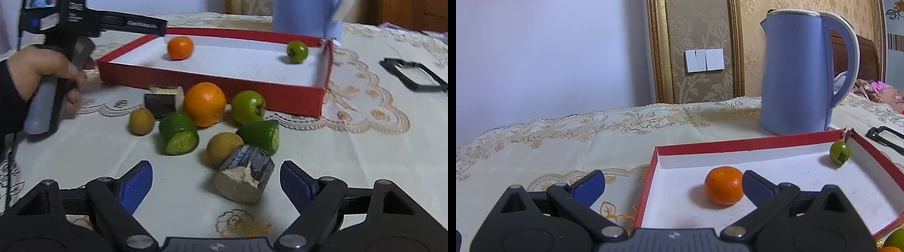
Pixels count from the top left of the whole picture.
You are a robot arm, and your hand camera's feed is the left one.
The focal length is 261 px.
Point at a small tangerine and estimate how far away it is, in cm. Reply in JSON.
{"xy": [180, 47], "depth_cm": 40.7}
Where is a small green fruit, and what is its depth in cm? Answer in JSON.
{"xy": [297, 51], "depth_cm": 37.1}
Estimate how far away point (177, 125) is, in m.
0.219
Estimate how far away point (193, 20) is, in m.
0.702
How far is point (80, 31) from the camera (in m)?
0.231
